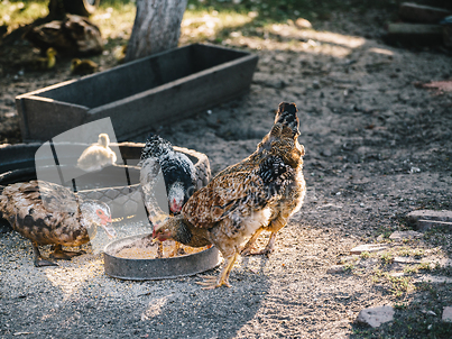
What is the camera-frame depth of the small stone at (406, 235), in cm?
470.3
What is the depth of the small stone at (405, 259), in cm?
421.3
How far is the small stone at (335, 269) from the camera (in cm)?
436.5
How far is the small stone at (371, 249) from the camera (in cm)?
460.2
